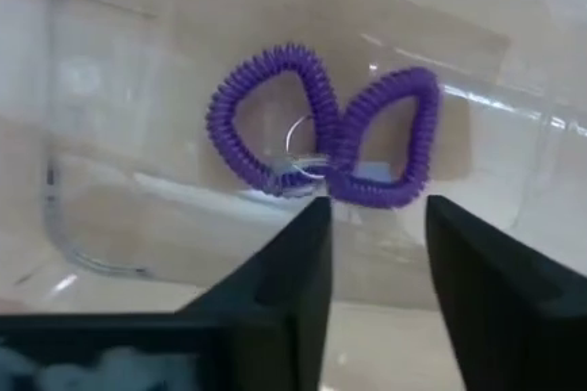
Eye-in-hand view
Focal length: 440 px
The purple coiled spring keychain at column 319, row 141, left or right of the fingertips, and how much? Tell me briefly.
Best guess: 0.02 metres left.

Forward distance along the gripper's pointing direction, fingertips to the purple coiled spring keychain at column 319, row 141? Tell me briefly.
Estimated 0.06 metres.

